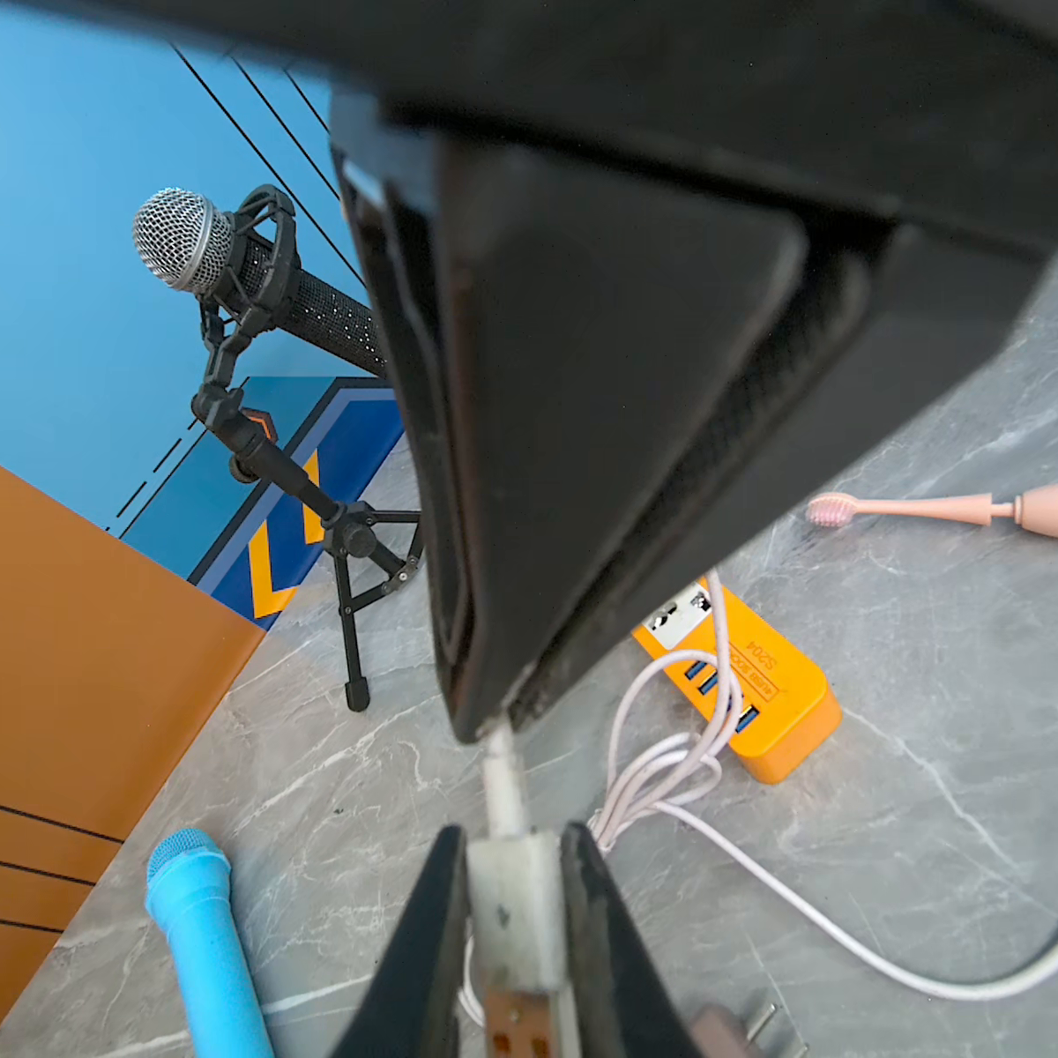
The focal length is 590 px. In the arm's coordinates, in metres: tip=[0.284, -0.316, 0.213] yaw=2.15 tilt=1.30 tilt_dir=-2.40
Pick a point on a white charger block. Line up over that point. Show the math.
White charger block: at (513, 905)
Spot straight below the gripper: (516, 852)
Gap right in the picture ≈ 0.006 m
Gap up in the picture ≈ -0.010 m
Picture right, in the arm's axes = (cos(yaw), sin(yaw)) = (cos(2.15), sin(2.15)) = (-0.547, 0.837)
Picture up, in the arm's axes = (-sin(yaw), cos(yaw)) = (-0.837, -0.547)
Move = gap right * picture right + gap up * picture up = 0.006 * (-0.547, 0.837) + (-0.010) * (-0.837, -0.547) = (0.005, 0.010) m
New position = tip + move = (0.284, -0.316) + (0.005, 0.010) = (0.289, -0.306) m
Length of the move = sqrt(0.005^2 + 0.010^2) = 0.011 m
Lined up before the move (within 0.02 m)? 0.011 < 0.02, so yes
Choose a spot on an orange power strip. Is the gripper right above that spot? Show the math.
Orange power strip: at (769, 676)
Spot straight below the gripper: (516, 852)
Gap right in the picture ≈ 0.030 m
Gap up in the picture ≈ 0.103 m
Picture right, in the arm's axes = (cos(yaw), sin(yaw)) = (cos(2.15), sin(2.15)) = (-0.547, 0.837)
Picture up, in the arm's axes = (-sin(yaw), cos(yaw)) = (-0.837, -0.547)
Move = gap right * picture right + gap up * picture up = 0.030 * (-0.547, 0.837) + 0.103 * (-0.837, -0.547) = (-0.103, -0.031) m
New position = tip + move = (0.284, -0.316) + (-0.103, -0.031) = (0.181, -0.347) m
Length of the move = sqrt((-0.103)^2 + (-0.031)^2) = 0.108 m
Lined up (within 0.02 m)? 0.108 >= 0.02, so no
